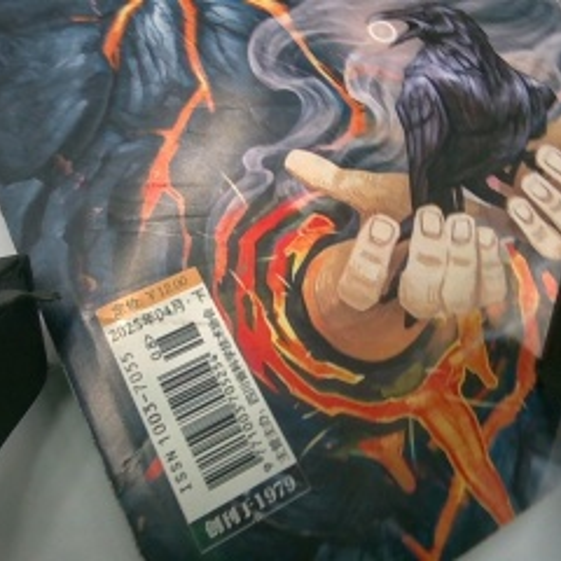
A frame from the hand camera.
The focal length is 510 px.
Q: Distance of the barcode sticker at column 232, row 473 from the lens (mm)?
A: 85 mm.
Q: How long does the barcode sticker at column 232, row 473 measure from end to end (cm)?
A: 4.4 cm.
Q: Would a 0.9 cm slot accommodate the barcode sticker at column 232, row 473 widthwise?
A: Nope.
